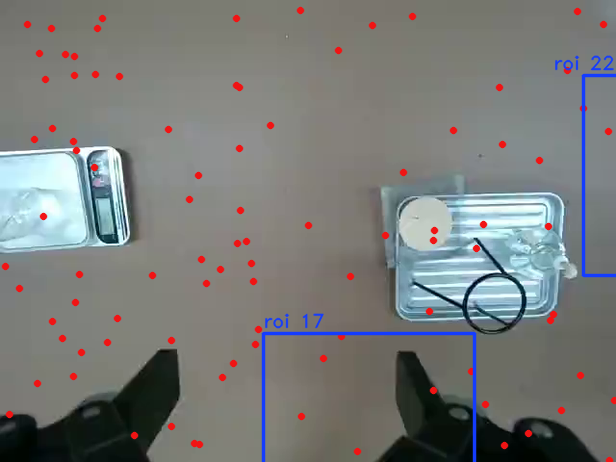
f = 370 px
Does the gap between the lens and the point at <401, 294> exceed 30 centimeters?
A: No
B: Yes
B: Yes
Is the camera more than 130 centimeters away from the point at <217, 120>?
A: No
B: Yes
A: No
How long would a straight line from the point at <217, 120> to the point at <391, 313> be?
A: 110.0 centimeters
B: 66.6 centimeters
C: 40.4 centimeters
C: 40.4 centimeters
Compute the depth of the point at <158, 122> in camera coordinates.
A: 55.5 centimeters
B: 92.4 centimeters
A: 55.5 centimeters
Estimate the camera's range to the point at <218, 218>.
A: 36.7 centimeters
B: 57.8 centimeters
B: 57.8 centimeters
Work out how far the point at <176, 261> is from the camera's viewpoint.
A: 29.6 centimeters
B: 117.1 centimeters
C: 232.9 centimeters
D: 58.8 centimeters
D: 58.8 centimeters
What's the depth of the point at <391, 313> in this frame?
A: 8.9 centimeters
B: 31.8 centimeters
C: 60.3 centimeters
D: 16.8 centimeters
C: 60.3 centimeters
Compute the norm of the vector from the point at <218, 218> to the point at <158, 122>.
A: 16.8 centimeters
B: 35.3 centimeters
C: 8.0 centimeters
A: 16.8 centimeters
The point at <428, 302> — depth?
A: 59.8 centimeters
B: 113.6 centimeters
A: 59.8 centimeters
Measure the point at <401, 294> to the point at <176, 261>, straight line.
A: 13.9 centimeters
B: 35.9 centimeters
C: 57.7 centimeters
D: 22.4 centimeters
B: 35.9 centimeters
